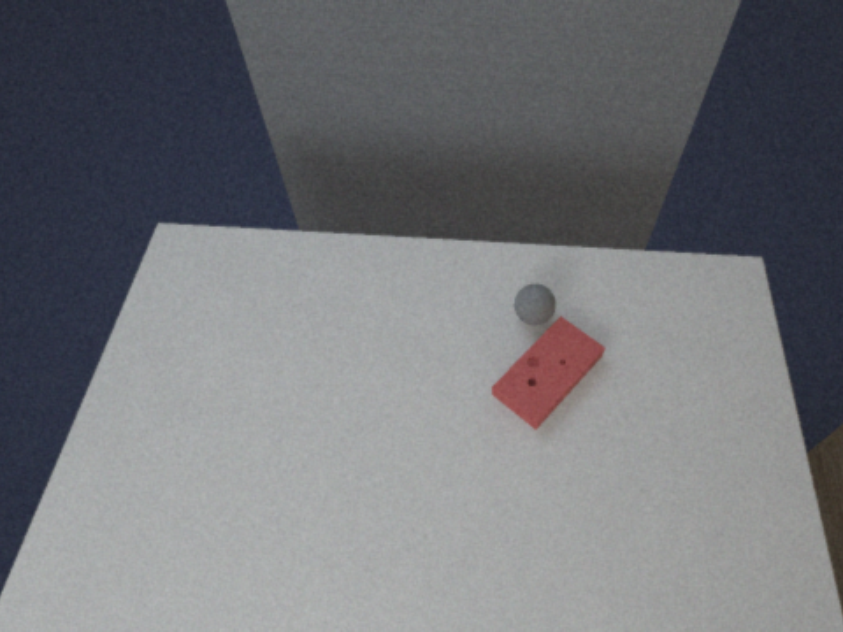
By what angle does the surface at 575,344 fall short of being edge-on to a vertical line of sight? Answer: 90 degrees
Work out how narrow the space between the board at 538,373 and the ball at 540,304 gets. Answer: 0.5 cm
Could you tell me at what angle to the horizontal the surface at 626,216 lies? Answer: 90 degrees
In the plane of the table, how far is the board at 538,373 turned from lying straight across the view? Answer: 46 degrees
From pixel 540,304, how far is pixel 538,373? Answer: 6.4 cm
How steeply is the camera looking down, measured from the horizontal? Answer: 57 degrees
